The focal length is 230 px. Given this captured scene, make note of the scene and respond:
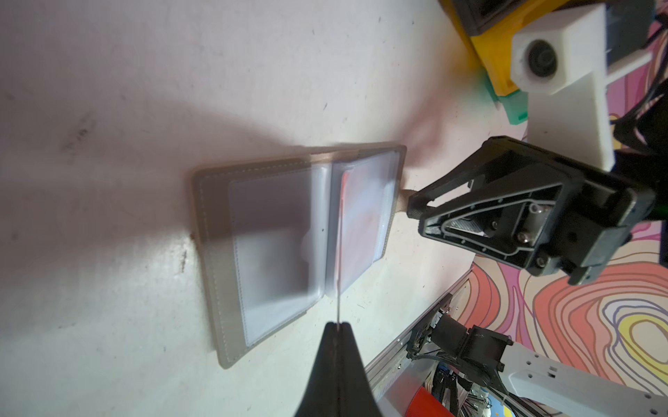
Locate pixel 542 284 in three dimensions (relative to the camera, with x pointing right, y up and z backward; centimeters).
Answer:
(54.5, -19.5, -61.4)

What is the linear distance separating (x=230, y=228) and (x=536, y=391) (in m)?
0.487

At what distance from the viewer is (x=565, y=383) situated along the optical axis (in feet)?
1.066

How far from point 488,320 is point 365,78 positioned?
828 mm

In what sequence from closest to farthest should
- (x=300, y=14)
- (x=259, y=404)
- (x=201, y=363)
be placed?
(x=300, y=14) → (x=201, y=363) → (x=259, y=404)

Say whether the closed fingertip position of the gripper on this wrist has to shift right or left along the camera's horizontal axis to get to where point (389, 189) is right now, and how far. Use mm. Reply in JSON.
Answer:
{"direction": "right", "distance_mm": 44}

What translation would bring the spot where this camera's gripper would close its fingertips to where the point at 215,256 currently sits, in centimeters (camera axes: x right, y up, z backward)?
(-5.3, 2.9, -1.0)

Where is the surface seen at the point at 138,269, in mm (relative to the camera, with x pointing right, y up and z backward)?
(-77, -23, -90)

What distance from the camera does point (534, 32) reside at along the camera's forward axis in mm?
122

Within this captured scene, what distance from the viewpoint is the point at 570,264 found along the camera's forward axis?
0.147 m

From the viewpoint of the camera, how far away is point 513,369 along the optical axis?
1.199 ft

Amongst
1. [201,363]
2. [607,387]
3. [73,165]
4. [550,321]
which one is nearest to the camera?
[73,165]

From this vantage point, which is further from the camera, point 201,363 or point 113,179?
point 201,363

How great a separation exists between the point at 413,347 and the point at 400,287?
198 millimetres

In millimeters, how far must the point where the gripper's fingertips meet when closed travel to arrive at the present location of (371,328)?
215

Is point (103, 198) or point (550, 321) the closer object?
point (103, 198)

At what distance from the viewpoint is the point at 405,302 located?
1.145 feet

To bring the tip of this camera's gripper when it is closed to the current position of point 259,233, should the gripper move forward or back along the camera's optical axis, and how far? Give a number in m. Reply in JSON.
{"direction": "forward", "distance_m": 0.022}

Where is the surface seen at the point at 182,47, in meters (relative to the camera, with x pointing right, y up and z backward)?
(-0.049, 0.048, -0.075)

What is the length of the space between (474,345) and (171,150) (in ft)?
1.715

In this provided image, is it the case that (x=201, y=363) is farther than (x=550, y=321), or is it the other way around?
(x=550, y=321)

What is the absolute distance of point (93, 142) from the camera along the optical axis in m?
0.069

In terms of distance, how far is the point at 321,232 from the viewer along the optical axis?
0.480 feet

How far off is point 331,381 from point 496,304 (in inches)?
32.29

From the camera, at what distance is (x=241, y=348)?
0.433ft

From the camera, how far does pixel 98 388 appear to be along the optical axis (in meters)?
0.094

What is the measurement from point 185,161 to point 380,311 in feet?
0.874
